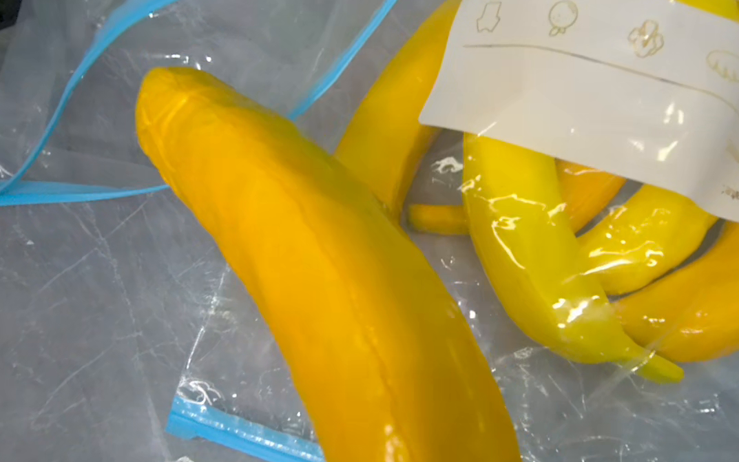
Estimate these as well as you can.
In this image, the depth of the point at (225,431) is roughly 202 mm.
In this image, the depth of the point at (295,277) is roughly 93 mm.
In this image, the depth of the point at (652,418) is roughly 168 mm.
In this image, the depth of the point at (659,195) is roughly 149 mm.
